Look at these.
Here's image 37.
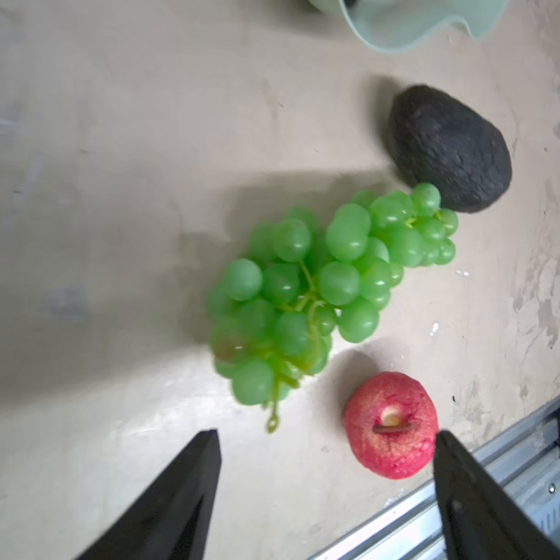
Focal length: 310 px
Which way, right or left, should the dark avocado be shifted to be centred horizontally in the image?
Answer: left
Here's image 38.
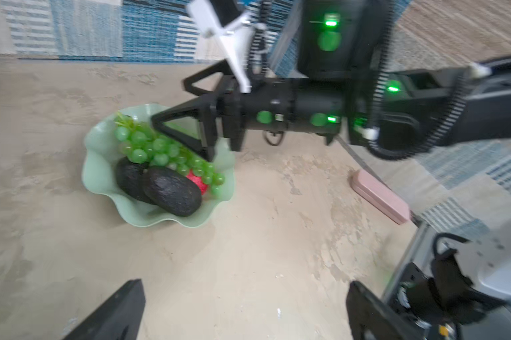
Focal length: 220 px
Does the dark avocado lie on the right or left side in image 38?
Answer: left
